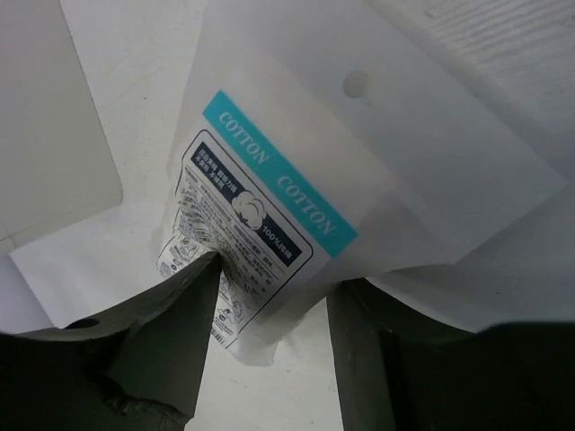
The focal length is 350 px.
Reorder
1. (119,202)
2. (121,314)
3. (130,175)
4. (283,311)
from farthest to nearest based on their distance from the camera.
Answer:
1. (119,202)
2. (130,175)
3. (283,311)
4. (121,314)

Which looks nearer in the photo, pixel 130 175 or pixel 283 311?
pixel 283 311

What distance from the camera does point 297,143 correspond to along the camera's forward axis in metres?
0.100

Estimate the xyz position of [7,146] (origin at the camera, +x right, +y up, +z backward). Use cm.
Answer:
(-16.4, 4.3, -20.4)

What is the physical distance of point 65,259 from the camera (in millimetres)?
476

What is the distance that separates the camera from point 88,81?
228 mm

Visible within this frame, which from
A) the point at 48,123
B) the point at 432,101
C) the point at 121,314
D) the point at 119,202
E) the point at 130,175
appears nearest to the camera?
the point at 121,314

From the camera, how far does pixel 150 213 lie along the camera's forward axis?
253 mm

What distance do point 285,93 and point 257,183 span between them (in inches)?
1.09

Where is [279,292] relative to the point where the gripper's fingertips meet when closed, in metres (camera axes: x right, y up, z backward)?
(0.004, -0.008, 0.030)

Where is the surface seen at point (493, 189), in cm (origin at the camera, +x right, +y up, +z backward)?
(6.1, 0.9, -10.3)

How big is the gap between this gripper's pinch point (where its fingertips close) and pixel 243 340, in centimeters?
3.9

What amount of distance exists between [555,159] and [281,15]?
3.76 inches

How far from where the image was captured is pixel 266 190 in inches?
4.17

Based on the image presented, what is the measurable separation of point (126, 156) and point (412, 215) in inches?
8.11

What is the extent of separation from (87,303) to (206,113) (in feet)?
1.641

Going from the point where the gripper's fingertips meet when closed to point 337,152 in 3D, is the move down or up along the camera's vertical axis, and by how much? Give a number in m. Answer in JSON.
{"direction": "up", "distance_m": 0.036}

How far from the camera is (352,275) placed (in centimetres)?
10.5

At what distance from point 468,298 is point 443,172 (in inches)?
1.95

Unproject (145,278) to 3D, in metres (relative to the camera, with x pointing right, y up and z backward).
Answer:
(-0.129, -0.052, -0.316)

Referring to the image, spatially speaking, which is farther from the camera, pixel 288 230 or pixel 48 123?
pixel 48 123

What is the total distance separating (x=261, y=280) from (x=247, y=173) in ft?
0.124

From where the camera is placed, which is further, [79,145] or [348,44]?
[79,145]

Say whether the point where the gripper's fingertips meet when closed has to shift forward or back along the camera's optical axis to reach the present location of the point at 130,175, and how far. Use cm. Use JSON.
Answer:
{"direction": "forward", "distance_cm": 9.8}

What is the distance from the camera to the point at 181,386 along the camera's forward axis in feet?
0.310

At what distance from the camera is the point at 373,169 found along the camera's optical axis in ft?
0.320

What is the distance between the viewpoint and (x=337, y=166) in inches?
3.85
